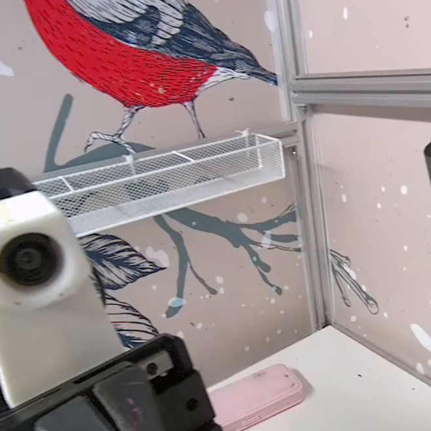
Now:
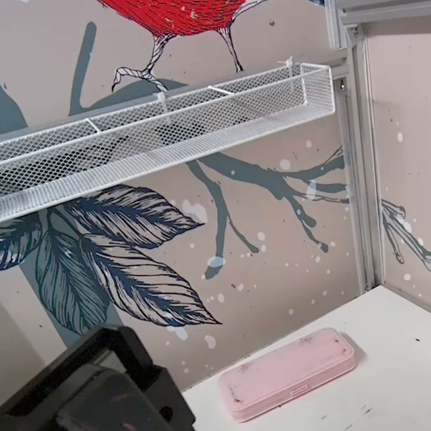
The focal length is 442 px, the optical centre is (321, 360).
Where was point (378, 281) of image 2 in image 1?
[328, 322]
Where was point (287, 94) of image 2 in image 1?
[243, 160]
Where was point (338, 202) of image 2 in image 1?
[291, 251]
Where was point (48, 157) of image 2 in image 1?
hidden
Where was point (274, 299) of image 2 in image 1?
[230, 336]
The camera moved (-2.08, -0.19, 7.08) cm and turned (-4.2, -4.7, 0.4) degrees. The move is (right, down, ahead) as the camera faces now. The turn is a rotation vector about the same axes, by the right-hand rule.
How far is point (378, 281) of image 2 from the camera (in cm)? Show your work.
Same point in image 1: (328, 322)
Lens distortion: small, but non-square pixels can throw off triangulation
Estimated depth ~ 89.8 cm
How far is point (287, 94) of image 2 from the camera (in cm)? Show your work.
Same point in image 1: (243, 160)
Lens distortion: small, but non-square pixels can throw off triangulation
Estimated depth ~ 61.0 cm
